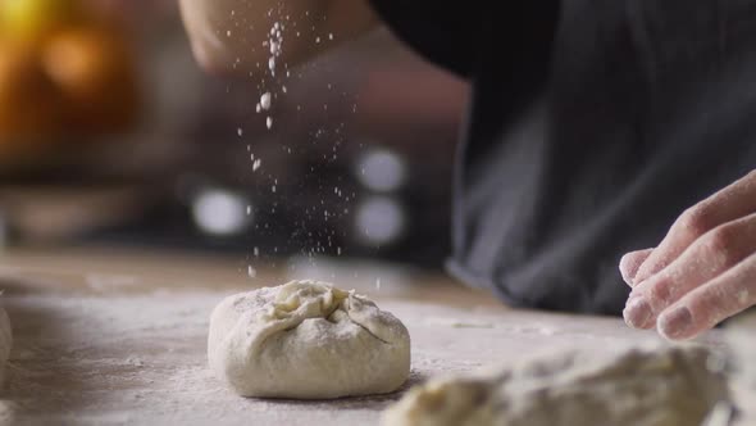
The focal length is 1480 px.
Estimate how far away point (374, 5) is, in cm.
94.0
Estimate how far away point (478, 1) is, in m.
0.985
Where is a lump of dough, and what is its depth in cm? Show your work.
Position in the image: (308, 343)
Endpoints: (208, 338), (408, 350)
Size in the image = sqrt((408 - 208)^2 + (350 - 338)^2) = 200 px
True size ≈ 9.8 cm
Distance = focal length * true size / size in the image = 1480 * 9.8 / 200 = 72.5 cm
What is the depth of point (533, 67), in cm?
97.3
